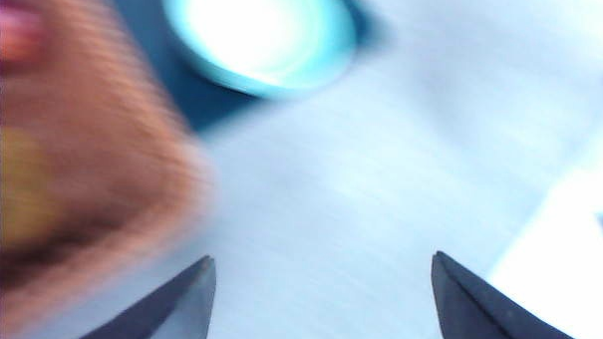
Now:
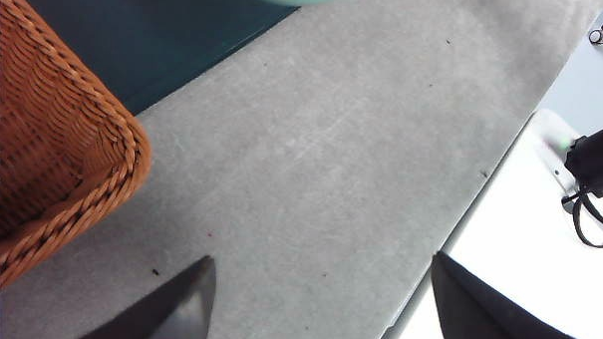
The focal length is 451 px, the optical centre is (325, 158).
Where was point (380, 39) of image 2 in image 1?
[441, 94]
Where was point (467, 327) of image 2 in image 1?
on the gripper
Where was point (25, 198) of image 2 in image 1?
[87, 224]
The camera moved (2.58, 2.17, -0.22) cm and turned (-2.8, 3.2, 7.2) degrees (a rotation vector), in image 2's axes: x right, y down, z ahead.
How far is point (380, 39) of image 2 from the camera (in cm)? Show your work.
In image 1: (441, 94)
Lens distortion: small
Without the rotation = (441, 94) rotated by (2.8, -3.2, -7.2) degrees = (405, 60)
Disparity in x = 405 - 380 = 25 px
Pixels from centre = 405 - 325 = 80 px
Depth = (focal length * move right - pixels from centre * move ahead) / disparity = (451 * 2.58 - 80 * (-0.22)) / 25 = (1163.58 - (-17.6)) / 25 = 1181.18 / 25 = 47.2 cm
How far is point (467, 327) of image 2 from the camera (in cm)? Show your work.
In image 1: it moves with the camera, so can't triangulate
Depth ≈ 9.6 cm
